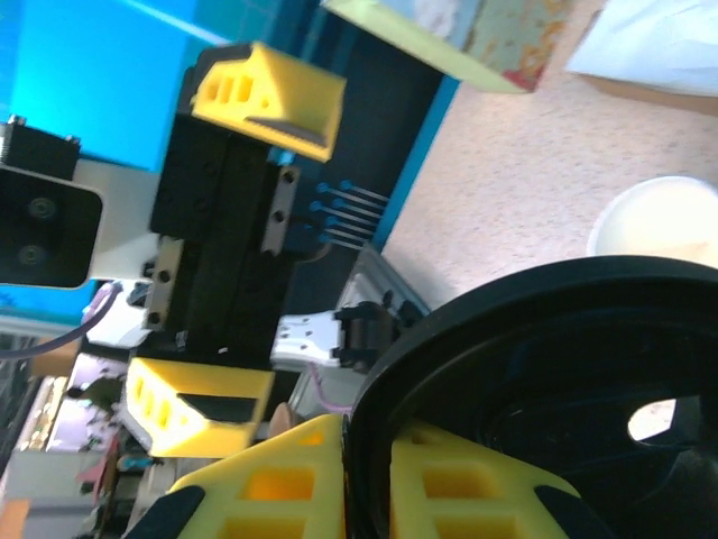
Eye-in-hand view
Of point x=229, y=218 and point x=700, y=163, the lower depth value goes to point x=229, y=218.
The range offset of point x=103, y=127 beyond point x=635, y=19 is 258 mm.
Of point x=380, y=493 and point x=49, y=277, the more distant from the viewpoint is point x=49, y=277.
